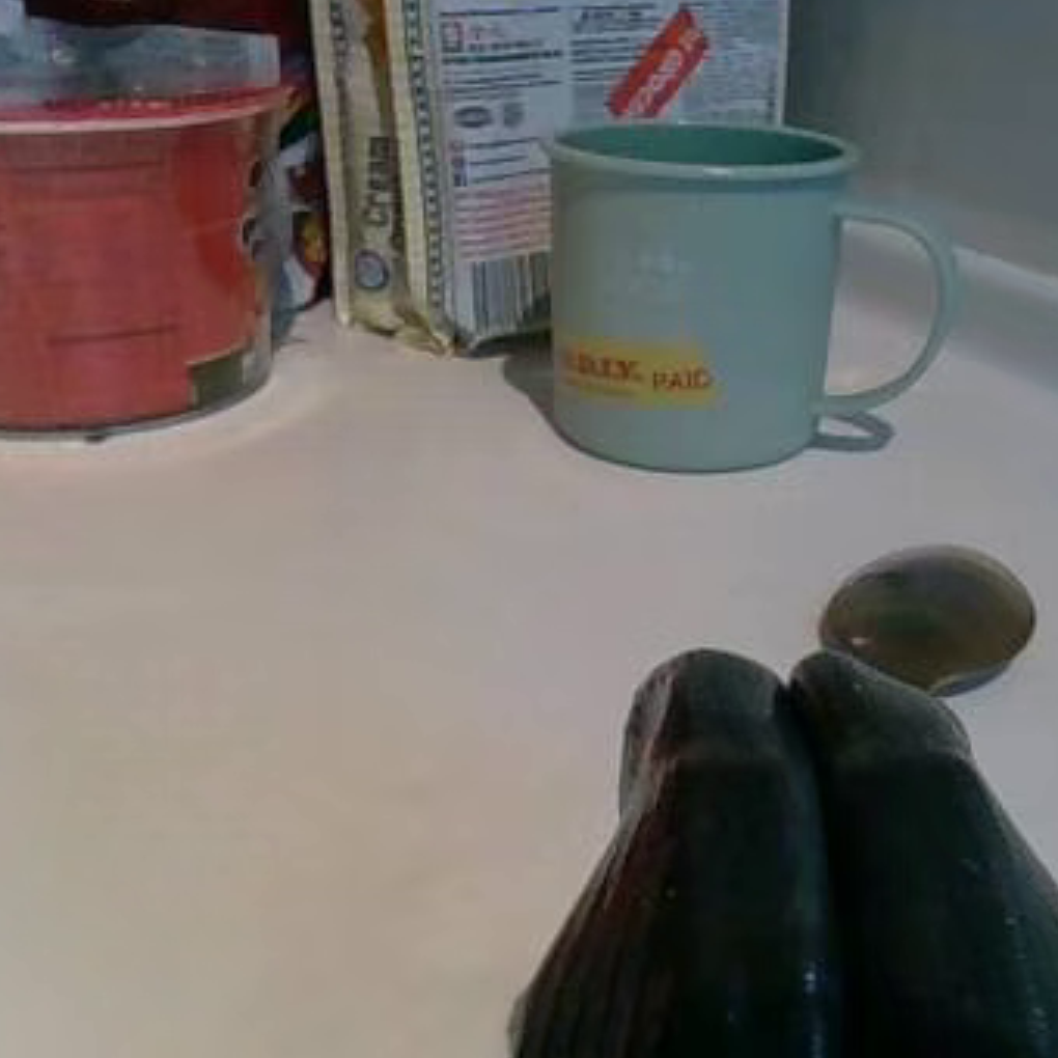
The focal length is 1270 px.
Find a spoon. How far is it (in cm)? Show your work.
Position in the image: (938, 617)
Opposite edges: (849, 576), (1017, 649)
Size in the image = √((1017 − 849)² + (649 − 576)²) = 183 px
Real size ≈ 4.1 cm
Distance from the camera = focal length × real size / size in the image = 1270 × 4.1 / 183 = 28.5 cm
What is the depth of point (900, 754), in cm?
7.7
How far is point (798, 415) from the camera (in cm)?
35.2
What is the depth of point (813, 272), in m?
0.33
